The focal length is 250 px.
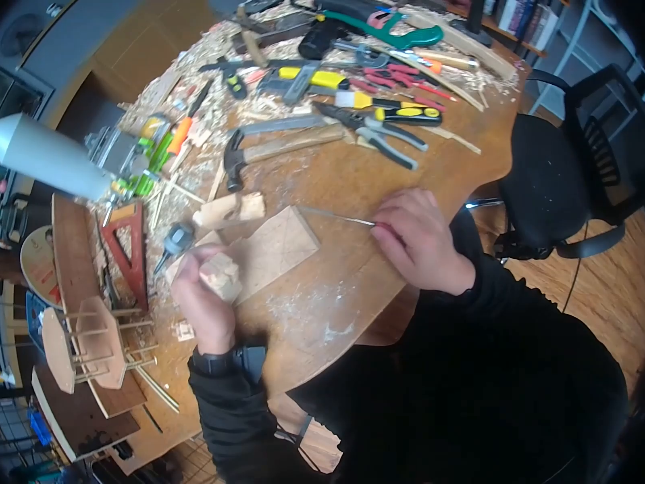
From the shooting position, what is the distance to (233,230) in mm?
349

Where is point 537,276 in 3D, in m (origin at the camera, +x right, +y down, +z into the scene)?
(1.054, 0.162, 0.855)

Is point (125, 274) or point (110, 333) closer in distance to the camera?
point (110, 333)

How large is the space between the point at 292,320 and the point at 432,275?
0.19 metres

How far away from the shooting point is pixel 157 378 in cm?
32.9

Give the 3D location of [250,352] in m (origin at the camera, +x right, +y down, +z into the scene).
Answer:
(-0.088, 0.136, 0.274)

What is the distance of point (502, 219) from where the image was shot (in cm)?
96.7

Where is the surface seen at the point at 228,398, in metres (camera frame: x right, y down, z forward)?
(-0.116, 0.198, 0.252)

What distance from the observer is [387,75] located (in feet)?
1.11

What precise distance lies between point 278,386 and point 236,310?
12.6cm

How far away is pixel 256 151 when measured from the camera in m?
0.35

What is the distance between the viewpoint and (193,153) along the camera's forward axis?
39.0 centimetres

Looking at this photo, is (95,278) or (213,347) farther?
(95,278)

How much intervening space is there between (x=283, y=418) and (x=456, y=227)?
113.6 cm

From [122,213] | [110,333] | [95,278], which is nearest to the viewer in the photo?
[110,333]

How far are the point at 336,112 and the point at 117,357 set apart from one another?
48.9 centimetres

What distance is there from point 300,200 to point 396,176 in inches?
5.57

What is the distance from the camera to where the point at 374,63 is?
0.34m

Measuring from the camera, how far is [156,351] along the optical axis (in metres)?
0.34

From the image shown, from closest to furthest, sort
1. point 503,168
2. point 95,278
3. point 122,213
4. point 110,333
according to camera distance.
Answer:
point 110,333
point 503,168
point 122,213
point 95,278

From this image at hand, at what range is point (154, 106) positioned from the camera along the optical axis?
0.41 m

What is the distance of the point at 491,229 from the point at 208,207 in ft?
3.72
